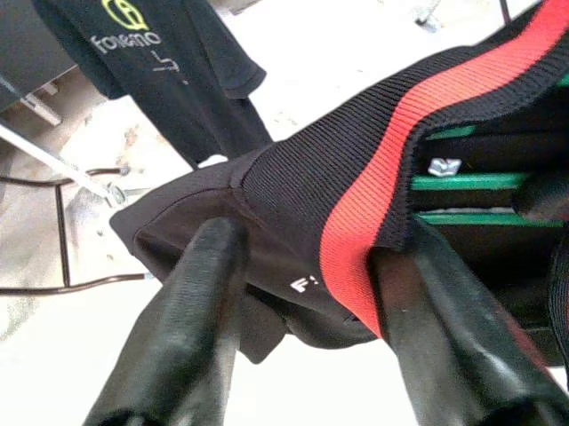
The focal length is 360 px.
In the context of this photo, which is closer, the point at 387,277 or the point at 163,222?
the point at 387,277

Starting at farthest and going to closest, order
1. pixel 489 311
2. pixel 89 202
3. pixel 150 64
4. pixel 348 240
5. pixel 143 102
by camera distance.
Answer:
pixel 89 202 > pixel 143 102 > pixel 150 64 > pixel 348 240 > pixel 489 311

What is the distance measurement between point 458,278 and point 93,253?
4.260 ft

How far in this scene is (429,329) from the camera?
6.2cm

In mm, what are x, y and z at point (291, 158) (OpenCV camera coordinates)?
(1, -14, 91)

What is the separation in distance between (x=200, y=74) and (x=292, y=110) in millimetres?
614

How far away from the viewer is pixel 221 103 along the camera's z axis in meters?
0.682

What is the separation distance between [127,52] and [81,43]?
0.361 ft

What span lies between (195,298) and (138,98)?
83.2 centimetres

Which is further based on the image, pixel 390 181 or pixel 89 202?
pixel 89 202

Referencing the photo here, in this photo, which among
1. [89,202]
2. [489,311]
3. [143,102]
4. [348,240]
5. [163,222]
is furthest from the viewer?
[89,202]

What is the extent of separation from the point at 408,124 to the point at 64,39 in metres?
0.829

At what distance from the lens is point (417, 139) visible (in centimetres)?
7.1

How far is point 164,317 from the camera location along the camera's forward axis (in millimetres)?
60

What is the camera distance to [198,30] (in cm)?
52.2

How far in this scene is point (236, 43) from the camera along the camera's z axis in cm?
55.7

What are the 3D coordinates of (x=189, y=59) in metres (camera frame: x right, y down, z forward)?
(-0.164, -0.259, 0.596)

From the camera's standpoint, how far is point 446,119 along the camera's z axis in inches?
2.71

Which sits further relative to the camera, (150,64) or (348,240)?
(150,64)

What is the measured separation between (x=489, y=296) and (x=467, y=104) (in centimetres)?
3.6

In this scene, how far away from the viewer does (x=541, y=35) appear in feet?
0.222

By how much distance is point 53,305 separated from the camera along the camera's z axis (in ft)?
3.688

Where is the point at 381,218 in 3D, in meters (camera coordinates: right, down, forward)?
(0.020, 0.001, 0.076)
